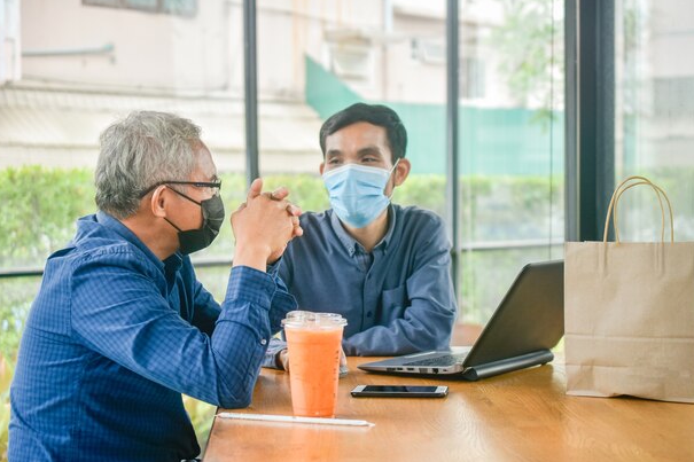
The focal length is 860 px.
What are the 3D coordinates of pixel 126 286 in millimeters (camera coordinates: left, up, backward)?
(363, -91, -1420)

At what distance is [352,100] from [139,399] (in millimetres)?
2581

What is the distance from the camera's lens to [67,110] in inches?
129

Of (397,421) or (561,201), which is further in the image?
(561,201)

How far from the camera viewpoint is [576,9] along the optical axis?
298 centimetres

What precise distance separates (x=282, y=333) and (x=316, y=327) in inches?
31.7

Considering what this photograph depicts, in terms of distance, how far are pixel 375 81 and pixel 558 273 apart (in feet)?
7.84

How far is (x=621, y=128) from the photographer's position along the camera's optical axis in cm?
284

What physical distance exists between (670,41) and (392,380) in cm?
149

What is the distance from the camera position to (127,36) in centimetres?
336

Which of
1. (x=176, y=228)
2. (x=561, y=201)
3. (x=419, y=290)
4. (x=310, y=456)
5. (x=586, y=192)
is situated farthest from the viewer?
(x=561, y=201)

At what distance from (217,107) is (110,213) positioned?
1925 mm

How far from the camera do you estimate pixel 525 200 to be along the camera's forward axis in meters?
4.08

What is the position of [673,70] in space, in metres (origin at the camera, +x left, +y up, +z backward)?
(-0.97, 0.48, -2.55)

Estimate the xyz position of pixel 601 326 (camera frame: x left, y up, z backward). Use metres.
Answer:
(-0.45, -0.17, -1.51)

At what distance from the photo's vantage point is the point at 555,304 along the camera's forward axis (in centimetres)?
185

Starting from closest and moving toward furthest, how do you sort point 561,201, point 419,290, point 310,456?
point 310,456 < point 419,290 < point 561,201

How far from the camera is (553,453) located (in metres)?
1.21

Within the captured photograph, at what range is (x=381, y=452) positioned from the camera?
1218 mm

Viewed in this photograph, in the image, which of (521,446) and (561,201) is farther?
(561,201)

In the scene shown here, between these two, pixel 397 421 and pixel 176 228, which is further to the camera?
pixel 176 228

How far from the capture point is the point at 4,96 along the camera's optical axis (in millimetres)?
3152

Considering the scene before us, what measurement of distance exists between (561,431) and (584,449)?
0.10 metres
